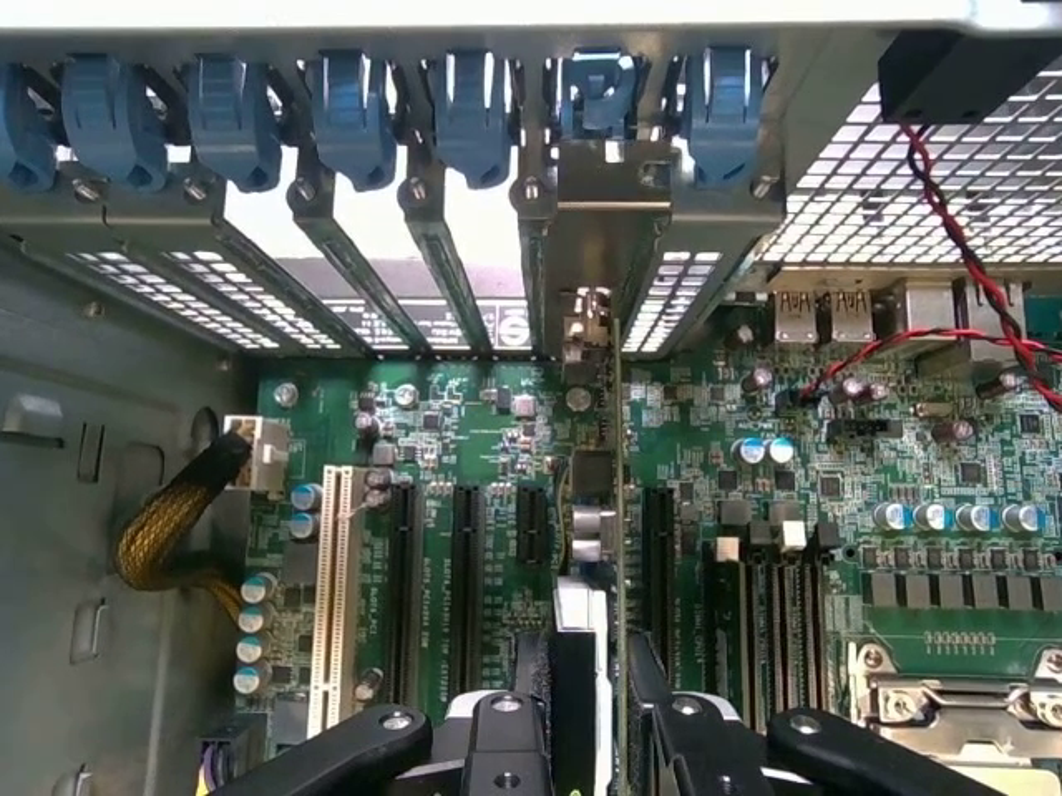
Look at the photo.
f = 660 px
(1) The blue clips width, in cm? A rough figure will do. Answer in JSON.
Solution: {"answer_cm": 1}
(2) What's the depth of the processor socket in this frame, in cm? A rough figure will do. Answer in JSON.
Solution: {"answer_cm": 20}
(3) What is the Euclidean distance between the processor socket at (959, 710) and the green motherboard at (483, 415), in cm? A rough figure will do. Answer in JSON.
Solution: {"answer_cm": 17}
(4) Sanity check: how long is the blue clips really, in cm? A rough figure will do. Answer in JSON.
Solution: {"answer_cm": 2}
